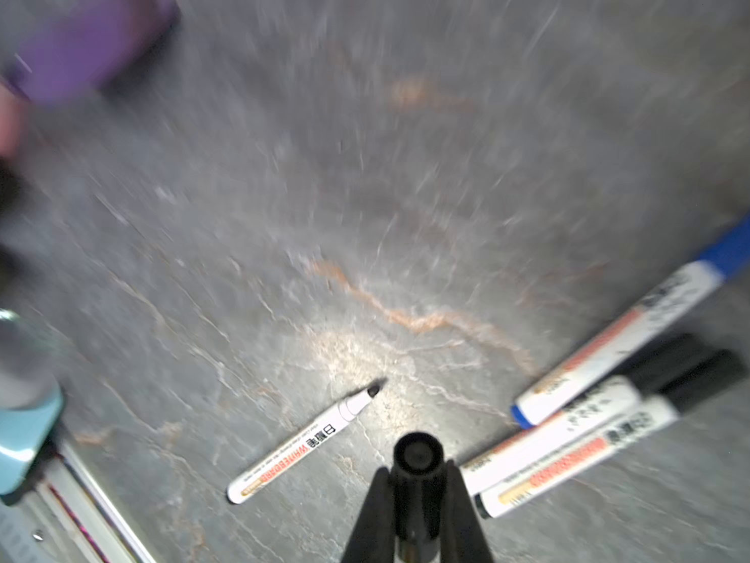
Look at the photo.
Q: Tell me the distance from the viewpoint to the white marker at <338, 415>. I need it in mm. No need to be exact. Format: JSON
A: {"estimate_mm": 191}
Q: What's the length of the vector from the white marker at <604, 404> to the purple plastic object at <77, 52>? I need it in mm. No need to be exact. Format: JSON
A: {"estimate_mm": 339}
